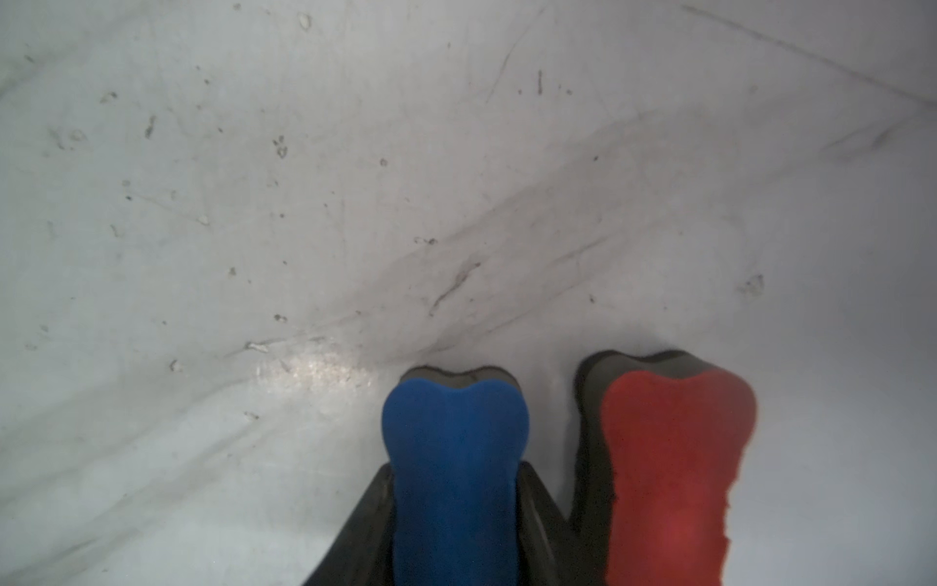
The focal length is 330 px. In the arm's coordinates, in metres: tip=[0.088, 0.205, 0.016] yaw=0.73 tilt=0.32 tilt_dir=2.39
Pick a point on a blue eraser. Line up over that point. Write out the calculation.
Blue eraser: at (456, 426)
Where the gripper would land: (457, 480)
Gap right in the picture ≈ 0.000 m
Gap up in the picture ≈ 0.024 m
Picture right, in the arm's axes = (cos(yaw), sin(yaw)) = (cos(0.73), sin(0.73)) = (0.745, 0.667)
Picture up, in the arm's axes = (-sin(yaw), cos(yaw)) = (-0.667, 0.745)
Move = gap right · picture right + gap up · picture up = 0.000 · (0.745, 0.667) + 0.024 · (-0.667, 0.745) = (-0.016, 0.018) m
New position = tip + move = (0.088, 0.205) + (-0.016, 0.018) = (0.072, 0.223) m
Length of the move = √((-0.016)² + 0.018²) = 0.024 m
Lined up before the move (within 0.02 m)? 0.024 ≥ 0.02, so no
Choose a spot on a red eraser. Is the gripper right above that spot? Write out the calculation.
Red eraser: at (669, 456)
Where the gripper would land: (457, 480)
Gap right in the picture ≈ 0.051 m
Gap up in the picture ≈ 0.018 m
Picture right, in the arm's axes = (cos(yaw), sin(yaw)) = (cos(0.73), sin(0.73)) = (0.745, 0.667)
Picture up, in the arm's axes = (-sin(yaw), cos(yaw)) = (-0.667, 0.745)
Move = gap right · picture right + gap up · picture up = 0.051 · (0.745, 0.667) + 0.018 · (-0.667, 0.745) = (0.026, 0.047) m
New position = tip + move = (0.088, 0.205) + (0.026, 0.047) = (0.114, 0.252) m
Length of the move = √(0.026² + 0.047²) = 0.054 m
Lined up (within 0.02 m)? 0.054 ≥ 0.02, so no
